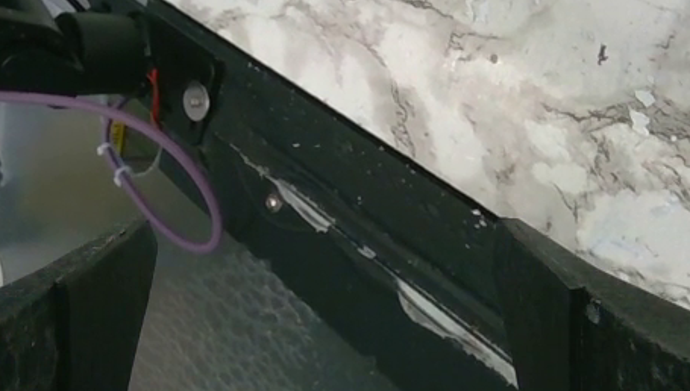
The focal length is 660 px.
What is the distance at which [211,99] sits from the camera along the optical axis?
1.535ft

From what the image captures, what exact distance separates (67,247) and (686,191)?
1.946ft

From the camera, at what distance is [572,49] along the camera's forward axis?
0.953ft

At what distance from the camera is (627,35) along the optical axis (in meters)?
0.27

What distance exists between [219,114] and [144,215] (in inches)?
5.70

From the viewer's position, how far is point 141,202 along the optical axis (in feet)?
1.81

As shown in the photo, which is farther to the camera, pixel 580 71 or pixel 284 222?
pixel 284 222

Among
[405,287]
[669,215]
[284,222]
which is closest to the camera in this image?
[669,215]

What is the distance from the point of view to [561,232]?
309mm

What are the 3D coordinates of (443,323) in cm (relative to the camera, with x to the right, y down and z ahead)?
(5.3, 6.9, 36.2)

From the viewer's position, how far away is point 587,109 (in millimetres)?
290

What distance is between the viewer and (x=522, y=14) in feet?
0.99

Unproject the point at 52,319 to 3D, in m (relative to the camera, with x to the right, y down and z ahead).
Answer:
(-0.043, 0.018, 0.099)

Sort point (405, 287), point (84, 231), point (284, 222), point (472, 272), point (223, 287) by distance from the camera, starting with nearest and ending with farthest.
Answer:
point (472, 272) < point (405, 287) < point (284, 222) < point (223, 287) < point (84, 231)

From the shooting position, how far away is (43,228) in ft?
2.35

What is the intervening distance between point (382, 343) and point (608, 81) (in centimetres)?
20.0

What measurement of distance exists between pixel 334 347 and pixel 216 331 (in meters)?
0.13

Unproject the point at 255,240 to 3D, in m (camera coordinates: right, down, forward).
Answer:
(-0.062, 0.030, 0.461)

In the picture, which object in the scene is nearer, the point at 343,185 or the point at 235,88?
the point at 343,185

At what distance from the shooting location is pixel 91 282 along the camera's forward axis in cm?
11.3

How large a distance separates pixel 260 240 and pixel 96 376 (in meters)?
0.34

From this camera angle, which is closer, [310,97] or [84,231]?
[310,97]

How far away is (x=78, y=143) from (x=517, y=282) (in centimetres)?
58.2
